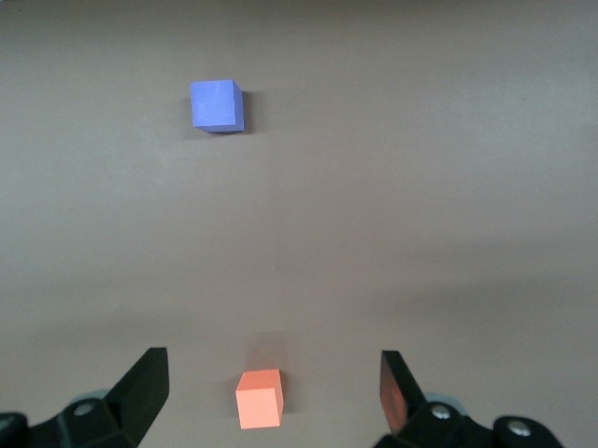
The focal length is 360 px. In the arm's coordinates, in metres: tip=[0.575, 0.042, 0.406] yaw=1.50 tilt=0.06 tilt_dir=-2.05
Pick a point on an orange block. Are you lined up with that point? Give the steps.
Orange block: at (260, 401)
Where the gripper would land: (306, 238)
Error right in the picture ≈ -0.071 m
Error up in the picture ≈ -0.245 m
Picture right, in the arm's axes = (cos(yaw), sin(yaw)) = (cos(1.50), sin(1.50)) = (0.071, 0.997)
Picture up, in the arm's axes = (-sin(yaw), cos(yaw)) = (-0.997, 0.071)
Move = error right * picture right + error up * picture up = -0.071 * (0.071, 0.997) + (-0.245) * (-0.997, 0.071) = (0.239, -0.088) m
Target = tip + move = (0.575, 0.042) + (0.239, -0.088) = (0.814, -0.046) m
Distance to move = sqrt(0.239^2 + (-0.088)^2) = 0.255 m
Lined up (within 0.02 m)? 0.255 >= 0.02, so no
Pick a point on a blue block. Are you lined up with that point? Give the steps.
Blue block: at (217, 100)
Where the gripper would land: (306, 238)
Error right in the picture ≈ -0.118 m
Error up in the picture ≈ 0.200 m
Picture right, in the arm's axes = (cos(yaw), sin(yaw)) = (cos(1.50), sin(1.50)) = (0.071, 0.997)
Picture up, in the arm's axes = (-sin(yaw), cos(yaw)) = (-0.997, 0.071)
Move = error right * picture right + error up * picture up = -0.118 * (0.071, 0.997) + 0.200 * (-0.997, 0.071) = (-0.208, -0.103) m
Target = tip + move = (0.575, 0.042) + (-0.208, -0.103) = (0.367, -0.061) m
Distance to move = sqrt((-0.208)^2 + (-0.103)^2) = 0.232 m
Lined up (within 0.02 m)? 0.232 >= 0.02, so no
